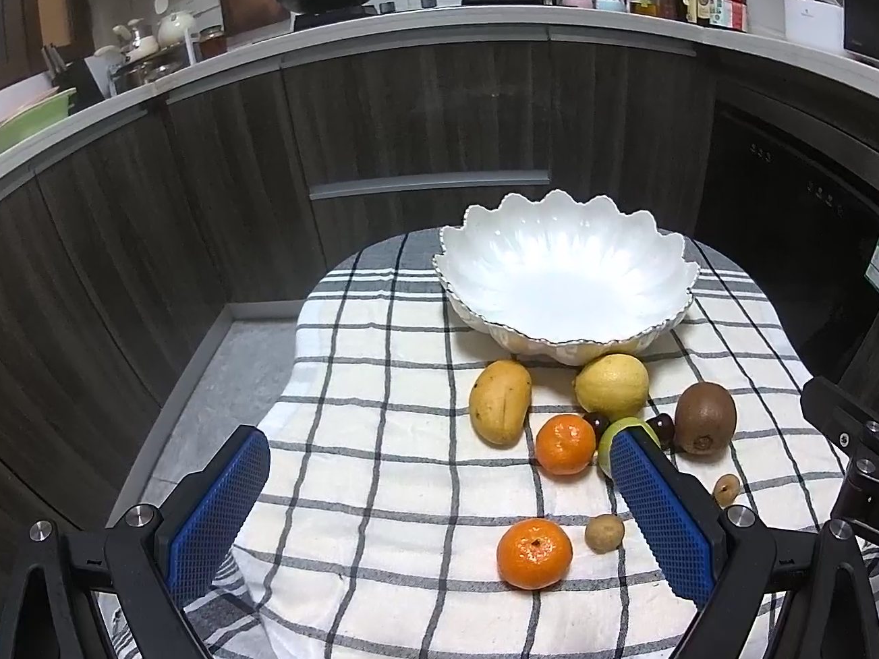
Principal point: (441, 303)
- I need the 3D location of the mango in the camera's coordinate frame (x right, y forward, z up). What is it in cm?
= (4.7, 31.6, -7.1)
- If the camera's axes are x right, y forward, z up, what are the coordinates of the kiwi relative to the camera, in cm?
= (19.9, 26.0, -8.0)
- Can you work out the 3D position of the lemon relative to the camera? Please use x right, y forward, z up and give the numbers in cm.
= (13.3, 29.8, -5.8)
